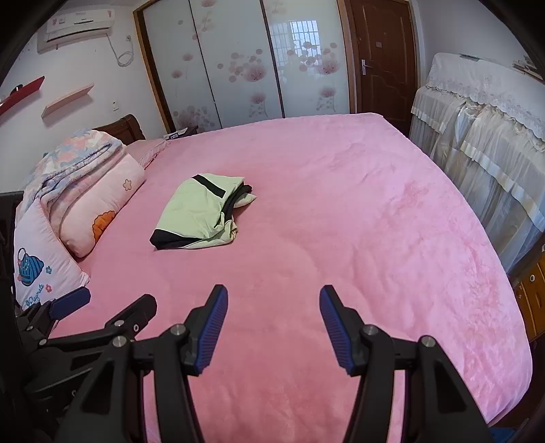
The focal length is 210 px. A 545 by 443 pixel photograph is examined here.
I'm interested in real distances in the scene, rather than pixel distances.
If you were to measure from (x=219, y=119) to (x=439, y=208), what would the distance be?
2245mm

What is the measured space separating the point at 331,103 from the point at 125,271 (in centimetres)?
217.2

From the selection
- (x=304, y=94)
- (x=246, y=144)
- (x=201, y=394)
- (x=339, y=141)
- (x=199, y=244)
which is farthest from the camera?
(x=304, y=94)

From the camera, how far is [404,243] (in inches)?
17.08

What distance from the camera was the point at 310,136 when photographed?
1024mm

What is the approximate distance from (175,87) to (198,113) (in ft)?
1.492

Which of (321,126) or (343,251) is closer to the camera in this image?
(343,251)

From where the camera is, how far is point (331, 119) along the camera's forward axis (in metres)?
1.217

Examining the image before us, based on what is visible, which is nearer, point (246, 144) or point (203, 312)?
point (203, 312)

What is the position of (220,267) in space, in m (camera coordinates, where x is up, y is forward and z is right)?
(-0.079, 0.482, -0.126)

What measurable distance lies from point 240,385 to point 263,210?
0.466 meters

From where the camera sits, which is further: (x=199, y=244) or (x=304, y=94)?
(x=304, y=94)

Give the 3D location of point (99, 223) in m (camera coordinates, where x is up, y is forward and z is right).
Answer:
(0.050, 0.695, -0.780)

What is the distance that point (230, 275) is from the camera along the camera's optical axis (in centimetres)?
46.1

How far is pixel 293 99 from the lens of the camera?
5.866ft

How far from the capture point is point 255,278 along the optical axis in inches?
17.58

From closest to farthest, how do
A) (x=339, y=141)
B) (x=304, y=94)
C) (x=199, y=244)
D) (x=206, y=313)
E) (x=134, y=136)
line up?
1. (x=206, y=313)
2. (x=199, y=244)
3. (x=339, y=141)
4. (x=134, y=136)
5. (x=304, y=94)

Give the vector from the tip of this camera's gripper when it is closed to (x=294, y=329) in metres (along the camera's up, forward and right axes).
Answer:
(-0.136, 0.223, 0.037)

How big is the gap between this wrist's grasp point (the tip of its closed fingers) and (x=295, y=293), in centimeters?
29.0

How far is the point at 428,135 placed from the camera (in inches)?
47.20

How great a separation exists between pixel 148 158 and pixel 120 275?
1.090 meters

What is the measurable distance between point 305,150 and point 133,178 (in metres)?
0.904

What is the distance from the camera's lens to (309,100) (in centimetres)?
177.2

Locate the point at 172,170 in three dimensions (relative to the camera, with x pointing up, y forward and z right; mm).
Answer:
(368, 1054, -579)

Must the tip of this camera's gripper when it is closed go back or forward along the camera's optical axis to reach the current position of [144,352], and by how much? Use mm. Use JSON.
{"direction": "back", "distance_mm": 59}

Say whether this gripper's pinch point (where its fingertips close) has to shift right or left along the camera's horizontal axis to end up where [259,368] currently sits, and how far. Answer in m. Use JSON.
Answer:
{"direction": "left", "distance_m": 0.026}

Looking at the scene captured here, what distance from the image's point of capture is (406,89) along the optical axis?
1.848m
